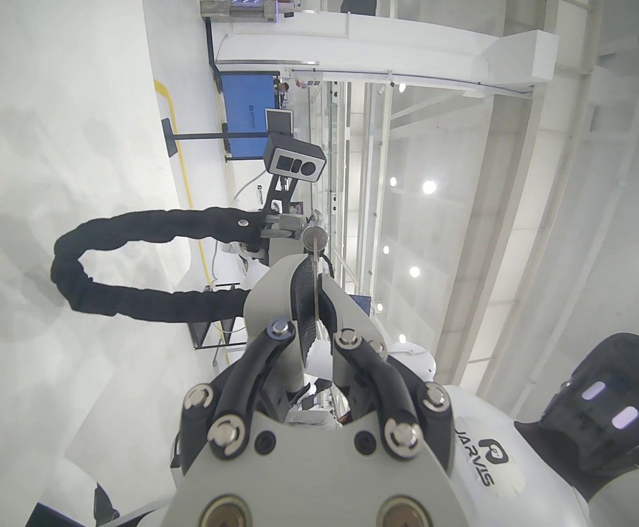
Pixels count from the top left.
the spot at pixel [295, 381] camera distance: 10 cm
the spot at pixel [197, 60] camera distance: 285 cm
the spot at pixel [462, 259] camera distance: 423 cm
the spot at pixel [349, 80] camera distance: 340 cm
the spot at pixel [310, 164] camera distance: 28 cm
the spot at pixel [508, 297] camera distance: 396 cm
